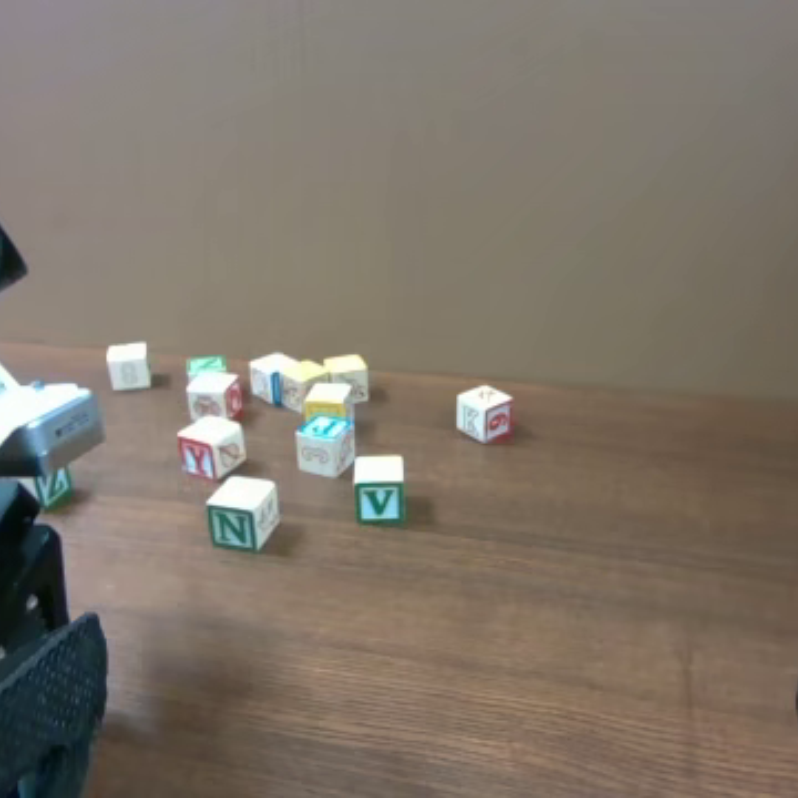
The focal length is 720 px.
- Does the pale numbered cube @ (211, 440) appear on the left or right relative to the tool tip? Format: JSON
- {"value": "left"}
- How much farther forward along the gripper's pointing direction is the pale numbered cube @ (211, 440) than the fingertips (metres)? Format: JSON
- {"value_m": 0.348}
